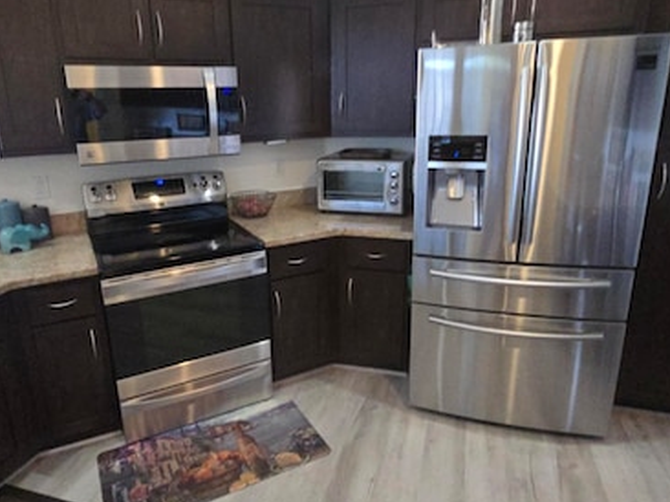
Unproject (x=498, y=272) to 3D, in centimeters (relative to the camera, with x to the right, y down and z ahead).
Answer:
(73, 10, 225)

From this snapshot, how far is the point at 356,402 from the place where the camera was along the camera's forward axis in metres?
2.69

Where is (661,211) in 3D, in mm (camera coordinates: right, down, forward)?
(1469, -178, 2282)

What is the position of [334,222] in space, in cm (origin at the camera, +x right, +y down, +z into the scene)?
(-1, -16, 276)

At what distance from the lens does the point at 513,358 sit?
2335 millimetres

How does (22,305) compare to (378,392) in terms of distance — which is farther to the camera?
(378,392)

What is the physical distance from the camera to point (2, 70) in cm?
202

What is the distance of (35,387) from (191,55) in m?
1.71

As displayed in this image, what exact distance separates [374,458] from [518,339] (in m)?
0.86

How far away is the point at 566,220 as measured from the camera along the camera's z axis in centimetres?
213

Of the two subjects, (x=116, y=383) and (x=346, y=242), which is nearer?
(x=116, y=383)

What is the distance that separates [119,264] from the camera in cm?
215

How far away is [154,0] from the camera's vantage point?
7.46 feet

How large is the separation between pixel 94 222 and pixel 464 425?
85.2 inches

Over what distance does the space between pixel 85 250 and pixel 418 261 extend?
1604 millimetres

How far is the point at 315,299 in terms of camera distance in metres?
2.73

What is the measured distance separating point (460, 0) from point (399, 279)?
1.49 metres

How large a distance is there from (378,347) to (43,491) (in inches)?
69.1

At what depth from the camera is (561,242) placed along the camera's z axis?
2157mm

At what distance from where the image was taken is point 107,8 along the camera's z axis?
218 cm

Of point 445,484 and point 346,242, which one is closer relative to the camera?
point 445,484
